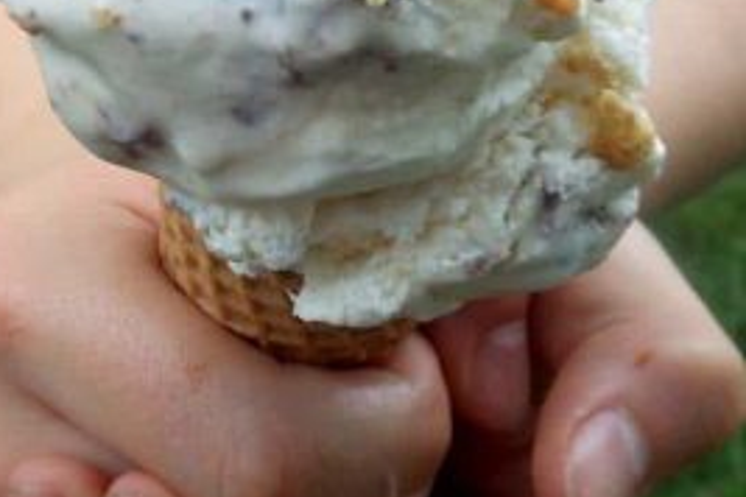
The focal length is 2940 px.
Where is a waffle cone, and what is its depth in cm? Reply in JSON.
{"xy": [264, 302], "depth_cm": 37.5}
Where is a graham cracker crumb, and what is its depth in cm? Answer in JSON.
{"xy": [618, 132], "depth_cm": 34.9}
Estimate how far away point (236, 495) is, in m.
0.388
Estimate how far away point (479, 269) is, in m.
0.349
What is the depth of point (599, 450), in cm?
39.3
